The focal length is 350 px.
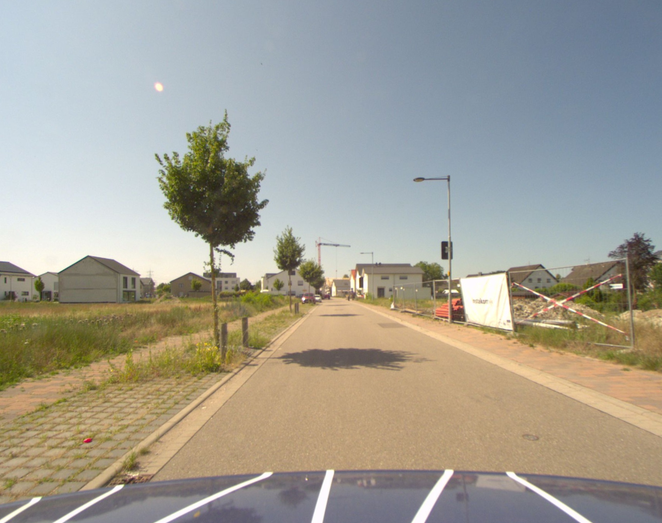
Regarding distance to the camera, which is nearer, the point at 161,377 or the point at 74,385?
the point at 74,385

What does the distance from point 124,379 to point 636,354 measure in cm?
945

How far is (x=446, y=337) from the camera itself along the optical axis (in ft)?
38.8

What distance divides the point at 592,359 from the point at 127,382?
9.16 m

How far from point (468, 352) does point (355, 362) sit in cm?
315

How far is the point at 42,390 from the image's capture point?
5.73m

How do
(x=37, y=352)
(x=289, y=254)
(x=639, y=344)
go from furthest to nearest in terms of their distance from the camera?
(x=289, y=254) > (x=639, y=344) > (x=37, y=352)

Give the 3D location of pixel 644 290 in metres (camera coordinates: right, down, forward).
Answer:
(37.11, 3.48, 41.51)

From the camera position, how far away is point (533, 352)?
8.40 m

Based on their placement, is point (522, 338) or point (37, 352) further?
point (522, 338)

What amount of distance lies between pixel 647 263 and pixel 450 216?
39391mm

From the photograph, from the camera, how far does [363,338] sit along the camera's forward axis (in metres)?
12.3

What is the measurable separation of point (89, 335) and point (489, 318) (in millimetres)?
11863

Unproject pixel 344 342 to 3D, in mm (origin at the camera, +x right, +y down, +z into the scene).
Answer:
(456, 2665, 11291)

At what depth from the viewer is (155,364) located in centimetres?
763

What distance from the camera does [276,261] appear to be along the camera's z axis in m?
25.0

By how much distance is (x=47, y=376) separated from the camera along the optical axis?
6416 mm

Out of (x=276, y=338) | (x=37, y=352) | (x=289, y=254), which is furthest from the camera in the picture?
(x=289, y=254)

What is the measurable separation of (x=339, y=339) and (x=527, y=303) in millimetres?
28714

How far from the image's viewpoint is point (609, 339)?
811 centimetres

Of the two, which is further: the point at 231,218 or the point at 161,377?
the point at 231,218

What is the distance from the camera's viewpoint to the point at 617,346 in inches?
312

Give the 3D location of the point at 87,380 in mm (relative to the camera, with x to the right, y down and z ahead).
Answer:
(-4557, 2232, 6405)
